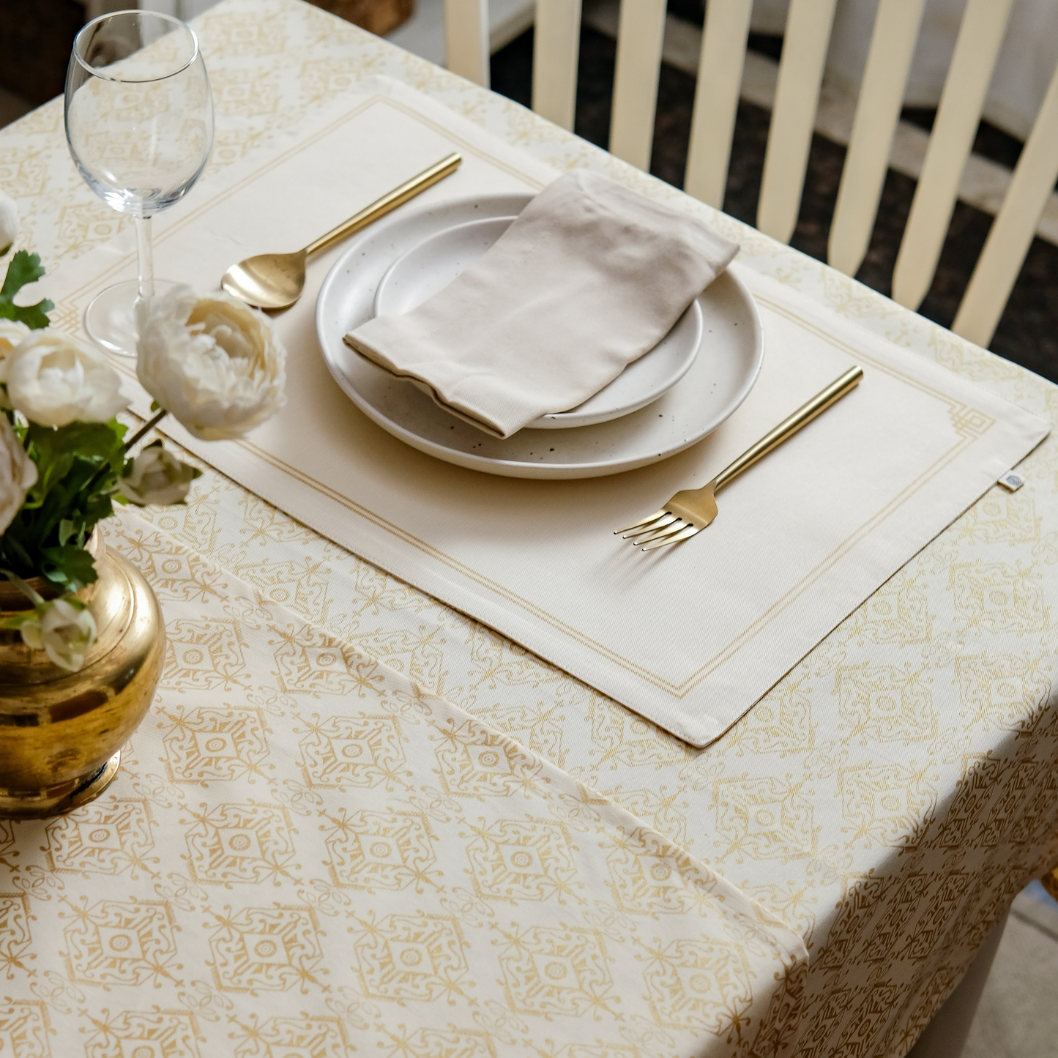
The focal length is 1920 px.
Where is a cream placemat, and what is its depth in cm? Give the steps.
Location: (561, 534)
Edge pixels: (94, 253), (887, 572)
Size in the image = √((887 − 94)² + (572 − 253)²) = 855 px
Real size ≈ 46.8 cm
Depth = focal length × real size / size in the image = 1920 × 46.8 / 855 = 105.1 cm
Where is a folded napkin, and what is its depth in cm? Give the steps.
Location: (551, 304)
Edge pixels: (402, 377), (703, 225)
Size in the image = √((703 − 402)² + (377 − 225)²) = 337 px
Real size ≈ 19.2 cm
Depth = focal length × real size / size in the image = 1920 × 19.2 / 337 = 109.4 cm
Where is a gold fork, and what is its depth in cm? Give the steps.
Location: (703, 498)
Edge pixels: (634, 545), (862, 370)
Size in the image = √((862 − 634)² + (545 − 370)²) = 287 px
Real size ≈ 15.7 cm
Depth = focal length × real size / size in the image = 1920 × 15.7 / 287 = 105.0 cm
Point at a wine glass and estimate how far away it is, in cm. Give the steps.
Location: (135, 138)
Edge pixels: (123, 354), (145, 11)
Size in the image = √((145 − 123)² + (354 − 11)²) = 344 px
Real size ≈ 18.4 cm
Depth = focal length × real size / size in the image = 1920 × 18.4 / 344 = 102.7 cm
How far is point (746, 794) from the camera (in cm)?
93.8
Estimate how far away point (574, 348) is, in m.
1.069
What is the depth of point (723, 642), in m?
0.990
